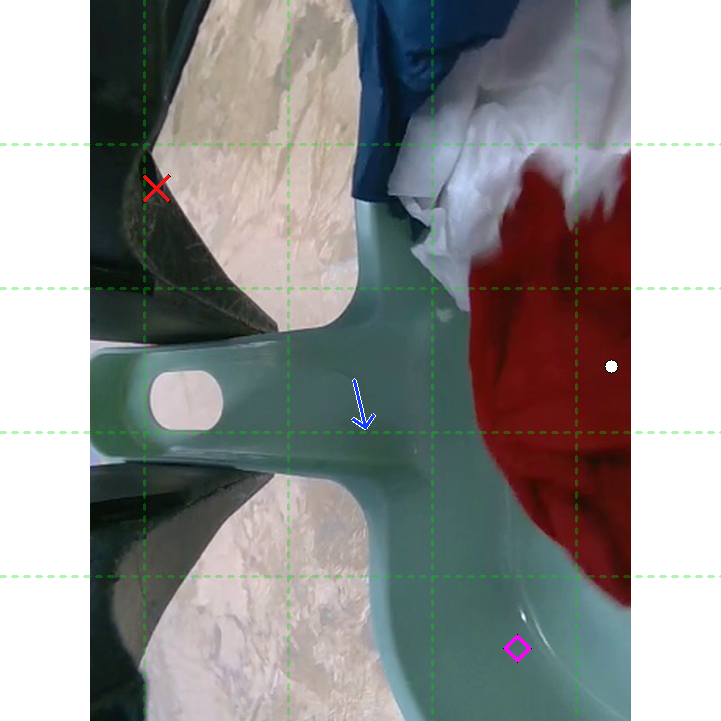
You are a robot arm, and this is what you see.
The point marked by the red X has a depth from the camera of 0.080 m.
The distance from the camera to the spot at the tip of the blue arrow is 0.107 m.
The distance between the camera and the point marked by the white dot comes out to 0.077 m.
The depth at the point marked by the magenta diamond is 0.110 m.
